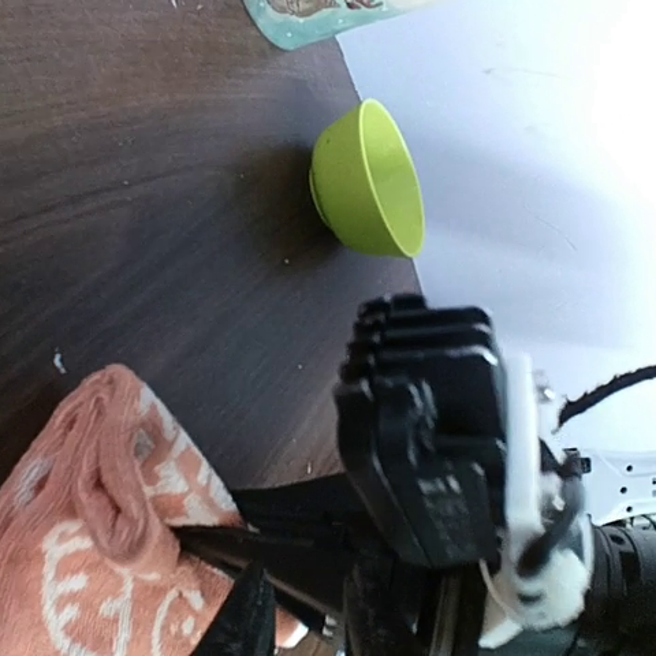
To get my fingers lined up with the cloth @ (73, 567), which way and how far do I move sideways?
Left by 69 mm
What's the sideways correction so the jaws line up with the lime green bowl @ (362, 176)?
Right by 29 mm
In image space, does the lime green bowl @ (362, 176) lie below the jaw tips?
No
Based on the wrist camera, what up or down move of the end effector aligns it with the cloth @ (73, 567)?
Down by 19 mm
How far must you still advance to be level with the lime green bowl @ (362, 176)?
Around 202 mm
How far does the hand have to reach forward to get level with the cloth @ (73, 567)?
Around 11 mm
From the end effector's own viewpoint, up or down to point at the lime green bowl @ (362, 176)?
Up
